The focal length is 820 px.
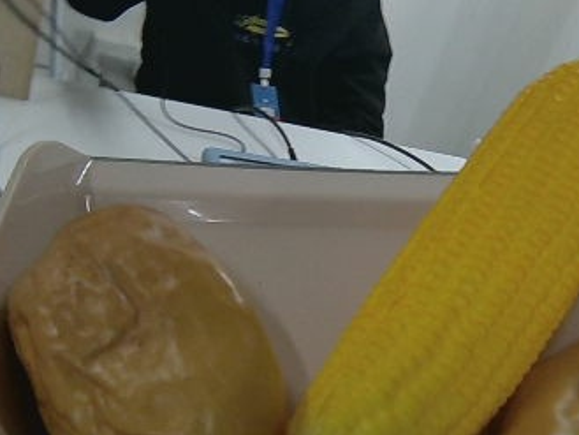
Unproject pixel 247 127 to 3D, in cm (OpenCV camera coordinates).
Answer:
(-5.3, -11.5, 108.2)

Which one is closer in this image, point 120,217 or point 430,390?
point 430,390

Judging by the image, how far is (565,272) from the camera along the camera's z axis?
158 mm

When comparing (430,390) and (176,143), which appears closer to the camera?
(430,390)

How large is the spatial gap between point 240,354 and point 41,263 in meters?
0.044

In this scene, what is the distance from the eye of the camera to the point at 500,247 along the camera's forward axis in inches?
6.10

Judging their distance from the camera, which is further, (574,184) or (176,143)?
(176,143)

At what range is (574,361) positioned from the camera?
159 millimetres

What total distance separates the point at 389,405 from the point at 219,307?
3.9cm

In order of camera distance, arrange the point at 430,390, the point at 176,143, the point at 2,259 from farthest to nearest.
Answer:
the point at 176,143 → the point at 2,259 → the point at 430,390

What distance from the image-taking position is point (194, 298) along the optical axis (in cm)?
15.9

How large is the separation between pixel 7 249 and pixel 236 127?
909mm

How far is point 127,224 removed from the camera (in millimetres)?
171

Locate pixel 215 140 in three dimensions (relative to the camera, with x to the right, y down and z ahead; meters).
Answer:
(-0.089, -0.095, 1.033)

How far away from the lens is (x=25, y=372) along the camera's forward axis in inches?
6.42

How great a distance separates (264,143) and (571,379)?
0.921 m

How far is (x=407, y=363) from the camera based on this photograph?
0.486ft

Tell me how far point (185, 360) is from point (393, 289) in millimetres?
42

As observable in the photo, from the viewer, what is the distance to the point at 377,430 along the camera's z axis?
144 mm

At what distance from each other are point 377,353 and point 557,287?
39 mm

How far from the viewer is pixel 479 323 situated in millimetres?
150

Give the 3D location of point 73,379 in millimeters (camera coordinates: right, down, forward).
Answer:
(-38, 29, 148)

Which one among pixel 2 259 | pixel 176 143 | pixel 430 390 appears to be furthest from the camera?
pixel 176 143
